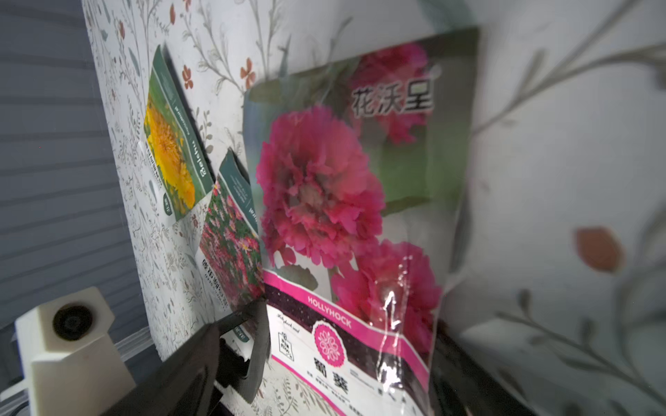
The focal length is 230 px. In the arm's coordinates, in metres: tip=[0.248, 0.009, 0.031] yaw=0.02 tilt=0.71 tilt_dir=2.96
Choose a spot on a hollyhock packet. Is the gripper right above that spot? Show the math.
Hollyhock packet: pixel (357, 129)
Going straight down, the gripper lands at: (347, 313)
Error right in the image ≈ -0.003 m
Error up in the image ≈ 0.075 m
Image right, in the arm's axes = (cos(yaw), sin(yaw)) = (cos(0.02), sin(0.02)) = (1.000, 0.020)
Image up, in the arm's axes = (-sin(yaw), cos(yaw)) = (-0.020, 1.000)
Move = error right × image right + error up × image up = -0.003 × (1.000, 0.020) + 0.075 × (-0.020, 1.000) = (-0.005, 0.075) m
Goal = tip + move = (0.248, 0.009) + (-0.005, 0.075) = (0.243, 0.084) m
Distance to move = √((-0.005)² + 0.075²) = 0.075 m
Lined up (within 0.02 m)? 0.075 ≥ 0.02, so no
